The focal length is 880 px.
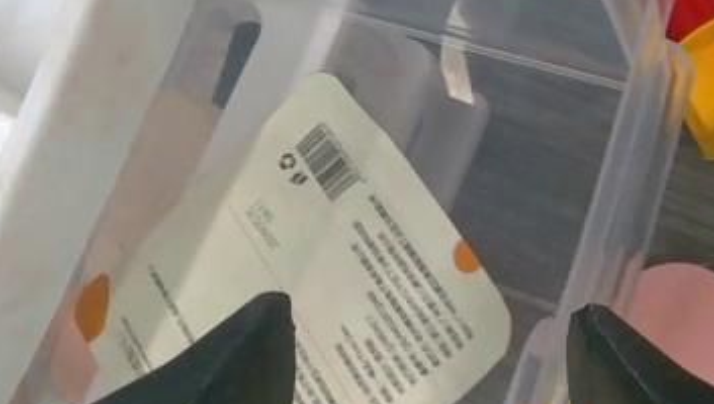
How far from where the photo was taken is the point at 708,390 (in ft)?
0.322

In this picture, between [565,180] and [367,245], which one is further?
[565,180]

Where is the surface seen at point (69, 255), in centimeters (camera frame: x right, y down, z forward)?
(-6.5, 1.2, 20.9)

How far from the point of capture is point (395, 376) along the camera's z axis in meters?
0.227

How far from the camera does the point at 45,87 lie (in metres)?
0.189

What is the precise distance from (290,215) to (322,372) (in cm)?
4.5

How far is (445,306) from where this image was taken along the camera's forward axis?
0.739ft

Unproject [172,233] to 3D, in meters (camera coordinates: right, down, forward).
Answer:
(-0.053, 0.009, 0.265)

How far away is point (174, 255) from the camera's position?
264 millimetres

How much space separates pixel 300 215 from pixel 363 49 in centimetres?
6.2

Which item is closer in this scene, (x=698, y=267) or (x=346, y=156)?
(x=346, y=156)

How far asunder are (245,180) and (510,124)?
0.507 feet

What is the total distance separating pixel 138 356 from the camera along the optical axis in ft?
0.862

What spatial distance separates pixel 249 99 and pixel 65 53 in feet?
0.278

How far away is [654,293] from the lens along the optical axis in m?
0.324

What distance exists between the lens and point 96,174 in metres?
0.206

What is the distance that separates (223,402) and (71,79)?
0.358ft

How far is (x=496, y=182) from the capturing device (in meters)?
0.376

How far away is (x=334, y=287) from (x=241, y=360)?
0.125 metres

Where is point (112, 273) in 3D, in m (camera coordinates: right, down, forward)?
(-0.074, 0.022, 0.274)

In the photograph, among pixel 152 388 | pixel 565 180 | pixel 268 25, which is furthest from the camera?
pixel 565 180

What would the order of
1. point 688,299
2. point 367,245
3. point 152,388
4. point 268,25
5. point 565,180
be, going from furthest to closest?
point 565,180 → point 688,299 → point 268,25 → point 367,245 → point 152,388
